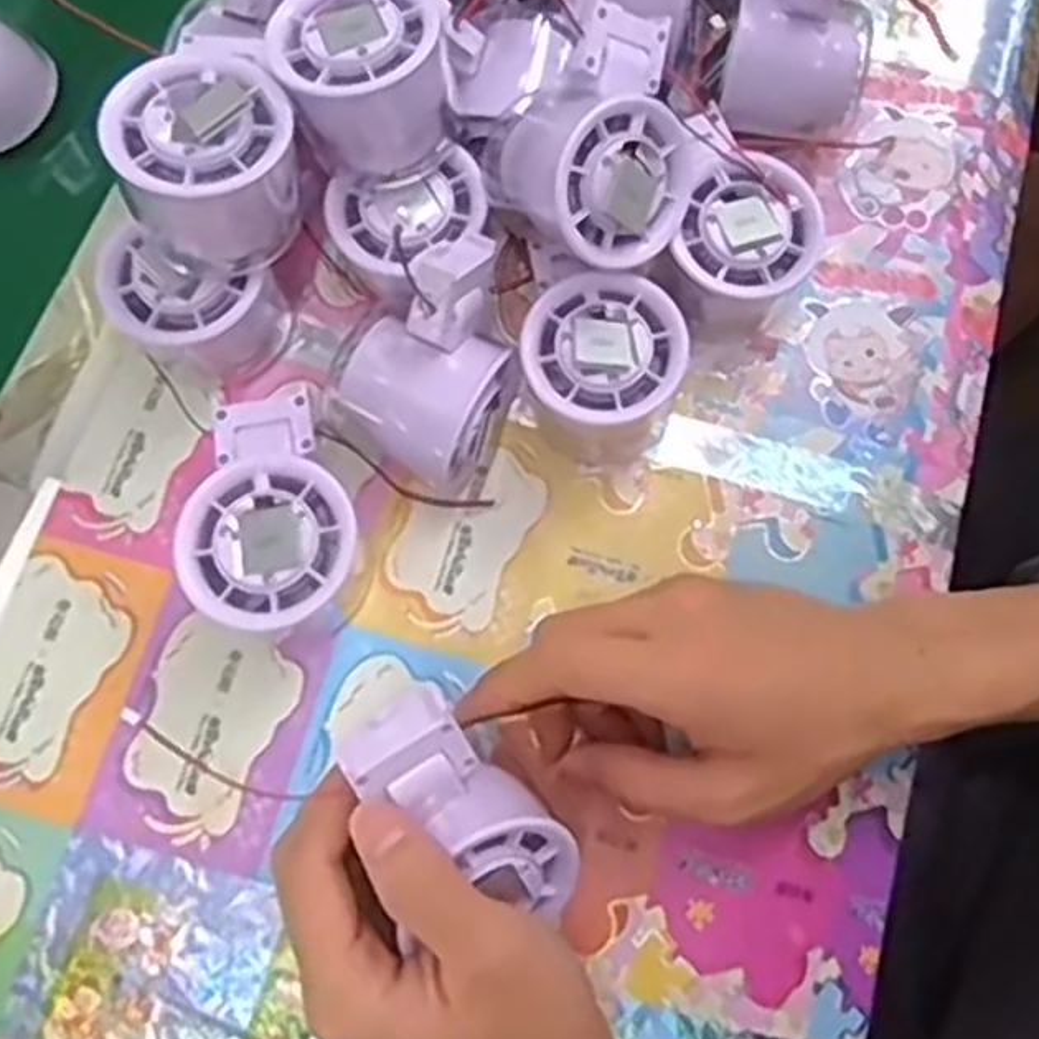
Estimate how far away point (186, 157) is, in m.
0.357
